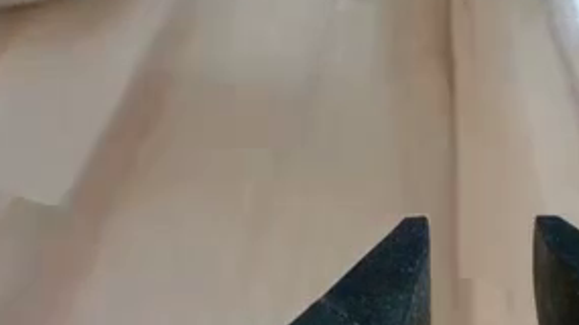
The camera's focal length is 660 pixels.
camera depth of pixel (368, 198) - 26.2 cm.
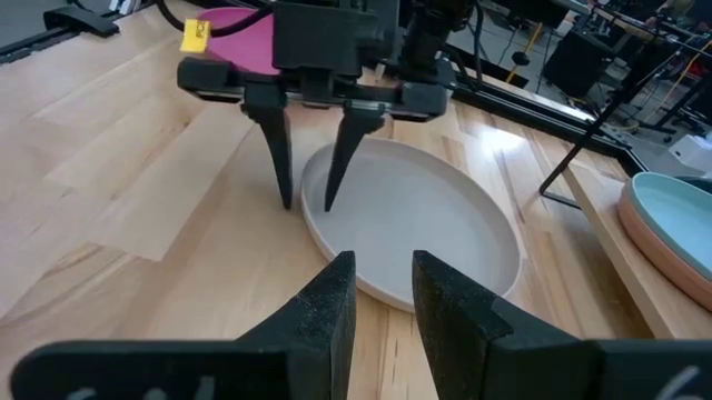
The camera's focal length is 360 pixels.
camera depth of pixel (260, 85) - 24.4 cm.
